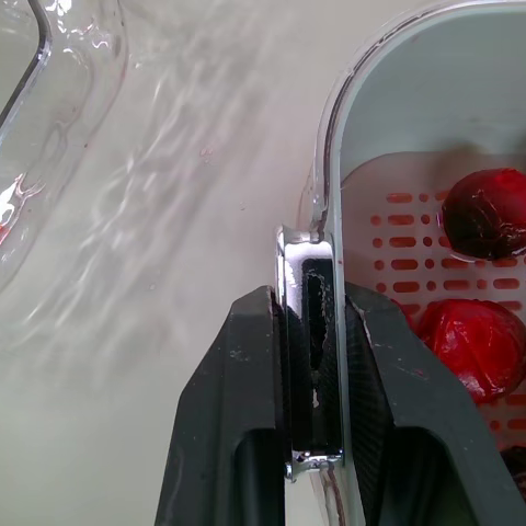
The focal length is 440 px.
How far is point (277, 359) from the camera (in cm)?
7.0
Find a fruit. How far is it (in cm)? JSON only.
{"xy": [476, 336], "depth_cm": 11.8}
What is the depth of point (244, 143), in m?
0.166
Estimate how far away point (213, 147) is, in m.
0.164
